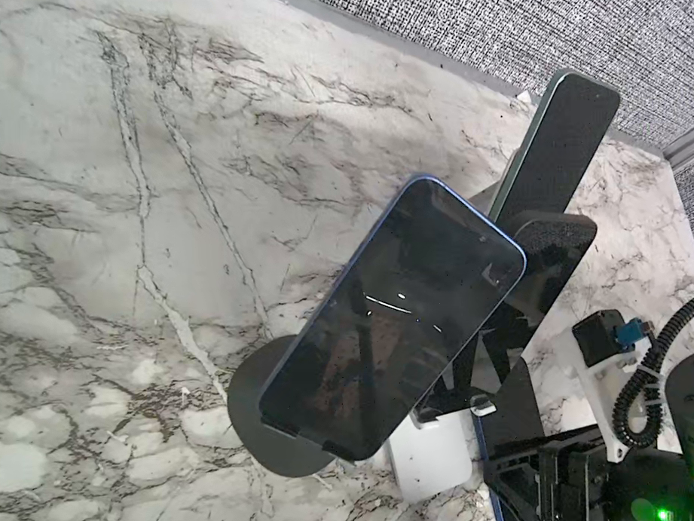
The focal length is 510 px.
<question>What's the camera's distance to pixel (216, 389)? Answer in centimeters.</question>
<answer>Around 32.1 cm.</answer>
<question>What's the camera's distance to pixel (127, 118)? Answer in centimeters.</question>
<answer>Around 37.0 cm.</answer>
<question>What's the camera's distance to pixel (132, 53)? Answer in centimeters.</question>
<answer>Around 39.1 cm.</answer>
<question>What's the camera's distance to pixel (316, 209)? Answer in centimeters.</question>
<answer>Around 40.7 cm.</answer>
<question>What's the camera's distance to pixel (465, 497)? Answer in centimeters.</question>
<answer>Around 35.9 cm.</answer>
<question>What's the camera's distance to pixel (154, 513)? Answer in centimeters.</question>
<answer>Around 28.1 cm.</answer>
